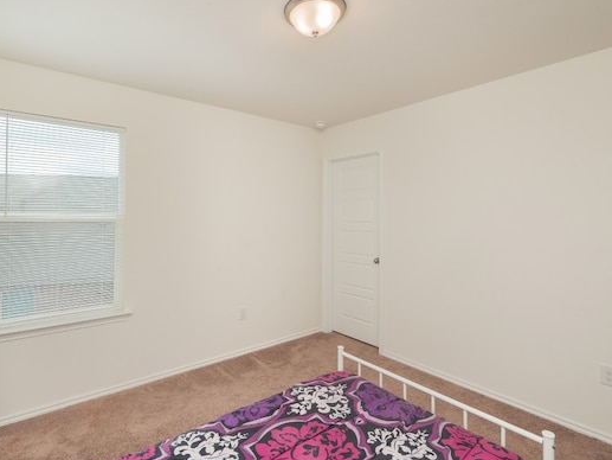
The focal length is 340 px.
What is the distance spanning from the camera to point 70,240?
2.43 m

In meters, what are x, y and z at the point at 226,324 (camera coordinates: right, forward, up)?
(-0.81, 3.36, -0.95)

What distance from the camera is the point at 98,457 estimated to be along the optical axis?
75.2 inches

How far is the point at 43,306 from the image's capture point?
234 centimetres

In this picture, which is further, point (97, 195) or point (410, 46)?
point (97, 195)

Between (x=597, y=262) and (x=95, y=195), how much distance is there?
3595mm

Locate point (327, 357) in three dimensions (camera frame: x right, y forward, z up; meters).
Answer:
(0.20, 3.45, -1.28)

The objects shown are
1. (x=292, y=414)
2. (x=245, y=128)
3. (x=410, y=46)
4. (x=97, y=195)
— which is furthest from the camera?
(x=245, y=128)

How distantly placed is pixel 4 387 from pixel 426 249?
3.46m

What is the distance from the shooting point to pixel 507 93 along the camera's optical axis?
8.76 ft

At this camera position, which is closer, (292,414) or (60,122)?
(292,414)

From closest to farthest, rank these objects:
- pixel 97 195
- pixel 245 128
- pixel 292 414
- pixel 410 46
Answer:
pixel 292 414, pixel 410 46, pixel 97 195, pixel 245 128

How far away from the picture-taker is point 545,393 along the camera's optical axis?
255 cm

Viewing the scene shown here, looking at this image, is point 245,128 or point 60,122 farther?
point 245,128

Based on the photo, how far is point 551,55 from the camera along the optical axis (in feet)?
7.63

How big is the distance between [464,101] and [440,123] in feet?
0.81

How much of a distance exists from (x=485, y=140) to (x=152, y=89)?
278 cm

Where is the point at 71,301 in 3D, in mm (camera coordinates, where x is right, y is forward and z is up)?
(-1810, 2460, -551)

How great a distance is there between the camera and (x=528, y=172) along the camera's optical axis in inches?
102

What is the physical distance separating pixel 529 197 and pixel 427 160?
873 mm

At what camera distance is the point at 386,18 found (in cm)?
184

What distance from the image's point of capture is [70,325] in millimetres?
2415

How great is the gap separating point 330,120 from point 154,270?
7.94 feet
